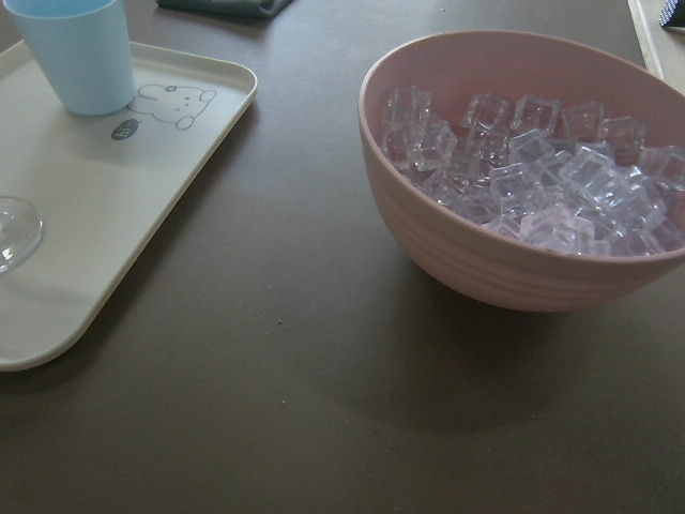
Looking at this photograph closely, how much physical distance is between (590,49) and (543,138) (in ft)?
0.189

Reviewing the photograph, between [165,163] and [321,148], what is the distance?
0.117 meters

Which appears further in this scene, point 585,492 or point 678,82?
point 678,82

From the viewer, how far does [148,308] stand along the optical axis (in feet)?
0.924

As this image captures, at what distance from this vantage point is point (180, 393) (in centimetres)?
24.9

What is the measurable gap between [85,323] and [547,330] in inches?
10.07

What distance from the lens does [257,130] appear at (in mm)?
403

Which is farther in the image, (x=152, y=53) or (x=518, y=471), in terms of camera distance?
(x=152, y=53)

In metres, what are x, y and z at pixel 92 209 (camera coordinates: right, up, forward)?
(-0.165, 0.033, 0.328)

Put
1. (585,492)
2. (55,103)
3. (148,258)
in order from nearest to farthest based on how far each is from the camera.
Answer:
1. (585,492)
2. (148,258)
3. (55,103)

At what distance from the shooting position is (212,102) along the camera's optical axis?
1.375ft

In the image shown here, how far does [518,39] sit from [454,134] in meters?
0.068

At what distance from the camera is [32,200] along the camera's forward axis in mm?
330

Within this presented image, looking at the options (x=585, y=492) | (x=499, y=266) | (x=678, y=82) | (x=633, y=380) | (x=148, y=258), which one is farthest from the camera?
(x=678, y=82)

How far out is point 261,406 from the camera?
0.808 ft

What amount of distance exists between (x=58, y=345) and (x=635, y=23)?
25.45 inches

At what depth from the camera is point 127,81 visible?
0.397 metres

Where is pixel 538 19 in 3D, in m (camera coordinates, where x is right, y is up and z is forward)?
(0.228, 0.280, 0.579)

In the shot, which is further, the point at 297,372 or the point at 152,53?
the point at 152,53

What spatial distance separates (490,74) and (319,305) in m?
0.185

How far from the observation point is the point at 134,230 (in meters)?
0.317

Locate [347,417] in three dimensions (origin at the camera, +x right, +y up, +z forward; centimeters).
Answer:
(0.2, -7.7, 24.5)

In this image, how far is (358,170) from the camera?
37.4 centimetres
